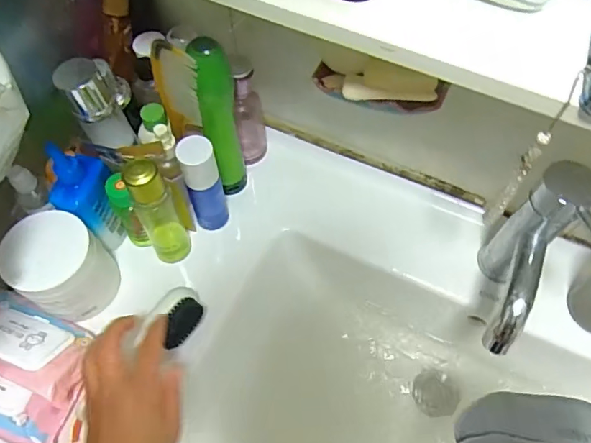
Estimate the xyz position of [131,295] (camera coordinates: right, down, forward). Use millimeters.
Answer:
(-201, 91, 607)

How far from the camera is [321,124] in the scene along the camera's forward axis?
63.8 cm

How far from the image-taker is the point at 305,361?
633 mm

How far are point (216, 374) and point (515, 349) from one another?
1.208 feet

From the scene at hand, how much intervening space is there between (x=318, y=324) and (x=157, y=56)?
14.97 inches

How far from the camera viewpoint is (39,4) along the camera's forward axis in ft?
1.855

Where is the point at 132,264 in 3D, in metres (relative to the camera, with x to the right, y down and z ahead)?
(-0.200, 0.053, 0.610)

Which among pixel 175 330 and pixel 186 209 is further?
pixel 186 209

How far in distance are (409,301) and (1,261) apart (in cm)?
48.1

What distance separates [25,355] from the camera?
47.9cm

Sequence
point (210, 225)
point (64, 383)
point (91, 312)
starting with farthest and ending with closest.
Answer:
1. point (210, 225)
2. point (91, 312)
3. point (64, 383)

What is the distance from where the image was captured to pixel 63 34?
1.882 feet

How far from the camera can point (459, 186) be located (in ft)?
1.990

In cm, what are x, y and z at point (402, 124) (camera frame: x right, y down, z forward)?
(12.7, -11.5, 58.8)

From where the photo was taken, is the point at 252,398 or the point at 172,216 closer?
the point at 172,216

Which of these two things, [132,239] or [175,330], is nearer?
[175,330]

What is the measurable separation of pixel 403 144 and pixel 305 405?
343mm

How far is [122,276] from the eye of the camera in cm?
60.2

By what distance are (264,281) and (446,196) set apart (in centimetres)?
25.2

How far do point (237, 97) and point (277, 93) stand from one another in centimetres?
6.6

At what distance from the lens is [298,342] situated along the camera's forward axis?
2.095 feet

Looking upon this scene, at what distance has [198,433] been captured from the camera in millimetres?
537

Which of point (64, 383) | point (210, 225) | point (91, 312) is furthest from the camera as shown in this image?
point (210, 225)
